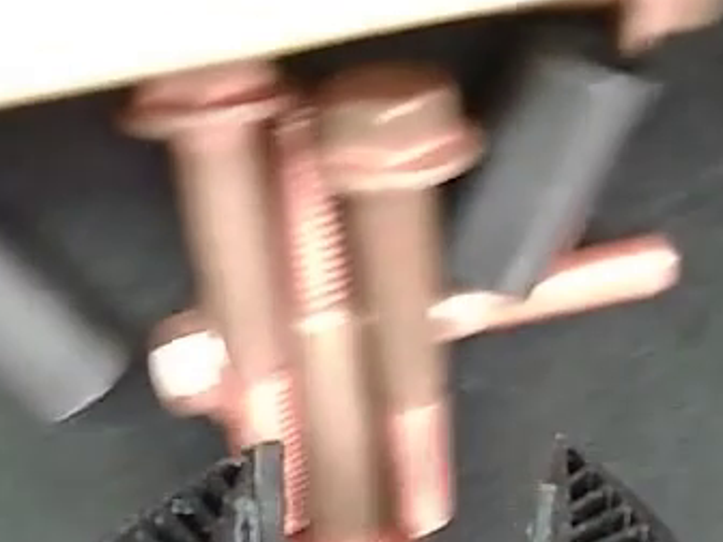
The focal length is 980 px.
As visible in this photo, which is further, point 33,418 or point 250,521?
point 33,418

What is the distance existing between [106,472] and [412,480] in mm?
54

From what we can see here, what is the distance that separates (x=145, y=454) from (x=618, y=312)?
81mm

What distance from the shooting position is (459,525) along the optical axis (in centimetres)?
16.8

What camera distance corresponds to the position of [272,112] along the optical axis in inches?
4.90

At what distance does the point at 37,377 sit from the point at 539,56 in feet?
0.28

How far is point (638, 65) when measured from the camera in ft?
0.39

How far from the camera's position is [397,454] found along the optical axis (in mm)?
148

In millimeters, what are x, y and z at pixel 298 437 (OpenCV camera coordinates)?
(-10, 25, 147)

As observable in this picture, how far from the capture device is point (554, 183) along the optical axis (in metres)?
0.12

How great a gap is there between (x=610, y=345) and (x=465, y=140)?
1.69 inches

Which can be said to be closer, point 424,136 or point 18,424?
point 424,136

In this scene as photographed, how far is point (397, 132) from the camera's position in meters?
0.12

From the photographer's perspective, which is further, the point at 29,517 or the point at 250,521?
the point at 29,517

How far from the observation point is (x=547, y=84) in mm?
117

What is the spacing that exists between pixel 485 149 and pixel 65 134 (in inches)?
2.27

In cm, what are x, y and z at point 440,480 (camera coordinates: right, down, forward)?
(1.2, 3.3, 15.2)

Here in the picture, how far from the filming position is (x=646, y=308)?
14.1 centimetres

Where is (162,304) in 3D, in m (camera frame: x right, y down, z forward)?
(-0.030, 0.005, 0.148)

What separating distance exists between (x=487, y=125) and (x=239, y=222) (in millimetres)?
34

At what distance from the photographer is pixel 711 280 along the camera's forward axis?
0.14 metres
